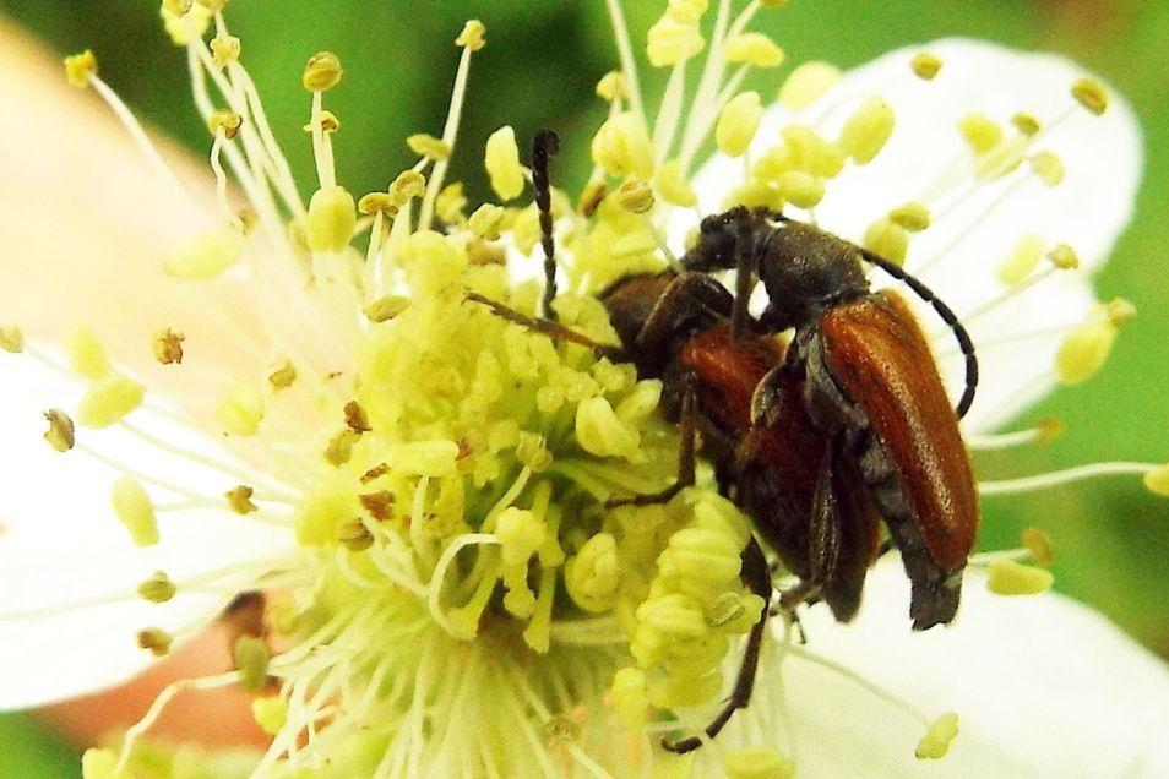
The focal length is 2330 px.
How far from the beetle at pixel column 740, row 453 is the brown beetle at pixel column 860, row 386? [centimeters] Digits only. 0.3
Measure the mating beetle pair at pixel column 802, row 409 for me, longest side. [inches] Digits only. 0.4
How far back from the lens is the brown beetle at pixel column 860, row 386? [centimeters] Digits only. 4.1
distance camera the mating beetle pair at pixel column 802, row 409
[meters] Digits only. 0.042
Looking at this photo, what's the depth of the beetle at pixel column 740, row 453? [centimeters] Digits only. 4.2
